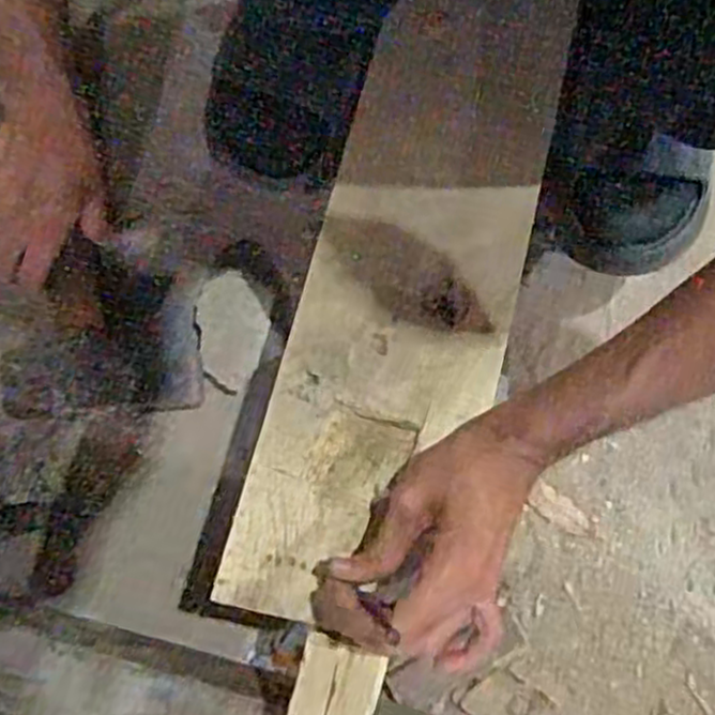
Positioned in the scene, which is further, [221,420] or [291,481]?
[221,420]

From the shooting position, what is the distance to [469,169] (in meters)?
0.515

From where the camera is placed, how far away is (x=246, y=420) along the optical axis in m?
0.611

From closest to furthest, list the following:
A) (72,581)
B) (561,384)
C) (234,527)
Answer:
(561,384), (234,527), (72,581)

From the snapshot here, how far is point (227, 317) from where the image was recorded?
24.28 inches

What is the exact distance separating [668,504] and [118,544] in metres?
0.412

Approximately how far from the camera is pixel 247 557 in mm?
480

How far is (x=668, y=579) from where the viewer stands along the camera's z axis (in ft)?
1.980

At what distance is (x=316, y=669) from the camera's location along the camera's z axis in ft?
1.548

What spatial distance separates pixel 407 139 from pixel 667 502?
344 mm

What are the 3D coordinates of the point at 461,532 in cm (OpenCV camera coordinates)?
(5.5, 8.8, 41.6)

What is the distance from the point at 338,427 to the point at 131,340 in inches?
8.34

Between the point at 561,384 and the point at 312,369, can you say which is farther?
the point at 312,369

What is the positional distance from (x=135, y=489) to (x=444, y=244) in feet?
0.959

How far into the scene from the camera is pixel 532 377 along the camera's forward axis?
24.50 inches

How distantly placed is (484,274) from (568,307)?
0.151 m

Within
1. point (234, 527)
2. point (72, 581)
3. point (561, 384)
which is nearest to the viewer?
point (561, 384)

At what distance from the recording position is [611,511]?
0.606 m

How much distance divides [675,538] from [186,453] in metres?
0.377

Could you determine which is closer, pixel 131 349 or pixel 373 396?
pixel 373 396

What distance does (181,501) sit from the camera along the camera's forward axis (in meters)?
0.603

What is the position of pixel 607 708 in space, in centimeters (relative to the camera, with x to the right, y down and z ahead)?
(18.2, 24.8, 58.8)

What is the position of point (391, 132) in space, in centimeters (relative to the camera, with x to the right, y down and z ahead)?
(2.4, -15.3, 51.5)
